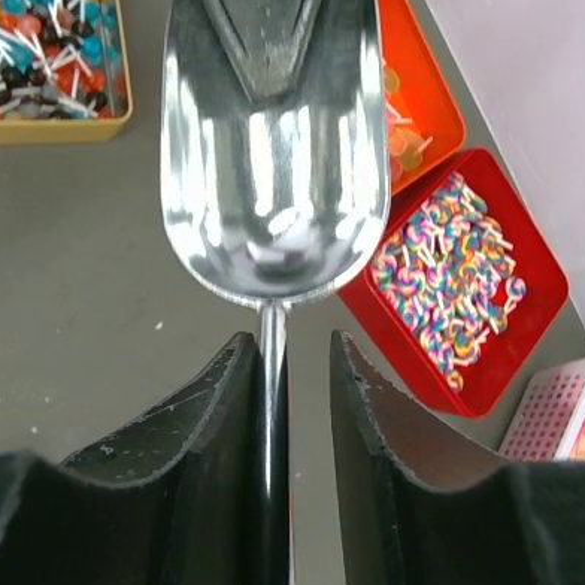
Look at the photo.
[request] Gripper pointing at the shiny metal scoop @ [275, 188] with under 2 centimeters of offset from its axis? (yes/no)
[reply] no
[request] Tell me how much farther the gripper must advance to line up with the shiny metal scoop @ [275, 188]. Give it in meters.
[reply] approx. 0.022 meters
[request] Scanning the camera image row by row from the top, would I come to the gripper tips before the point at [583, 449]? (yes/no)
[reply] yes
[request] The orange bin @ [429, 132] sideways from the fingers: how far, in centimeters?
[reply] 12.0 centimeters to the right
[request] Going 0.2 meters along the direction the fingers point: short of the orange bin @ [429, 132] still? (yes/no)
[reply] yes
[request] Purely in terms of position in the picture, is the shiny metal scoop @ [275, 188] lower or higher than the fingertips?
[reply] higher
